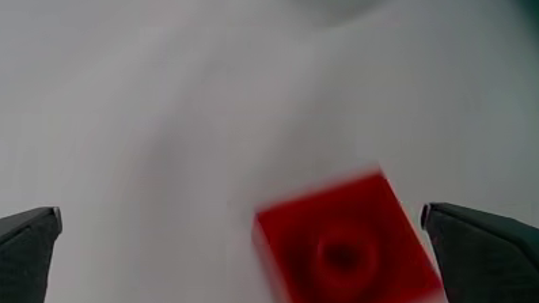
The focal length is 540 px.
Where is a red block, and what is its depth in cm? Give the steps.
Position in the image: (345, 260)
Edges: (272, 287), (413, 229)
Size in the image = sqrt((413 - 272)**2 + (287 - 229)**2) = 152 px
True size ~ 3.6 cm
Distance = focal length * true size / size in the image = 540 * 3.6 / 152 = 12.8 cm
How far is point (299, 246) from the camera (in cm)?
12.8
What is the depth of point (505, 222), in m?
0.08
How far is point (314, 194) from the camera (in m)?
0.13
